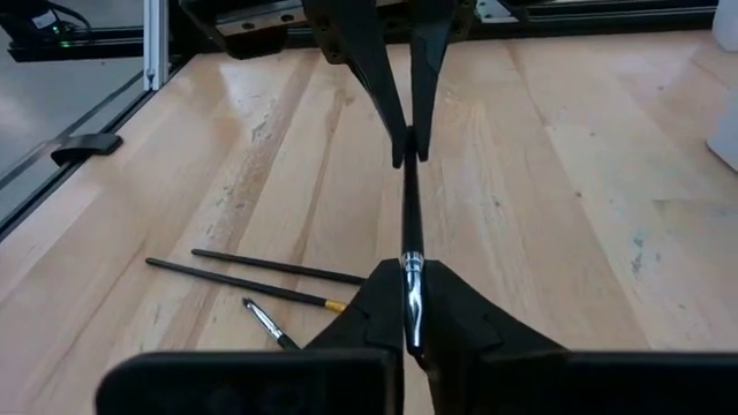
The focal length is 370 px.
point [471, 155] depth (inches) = 12.0
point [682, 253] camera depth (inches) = 8.5
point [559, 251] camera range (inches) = 8.9
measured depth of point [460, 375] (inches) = 2.6
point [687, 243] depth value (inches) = 8.7
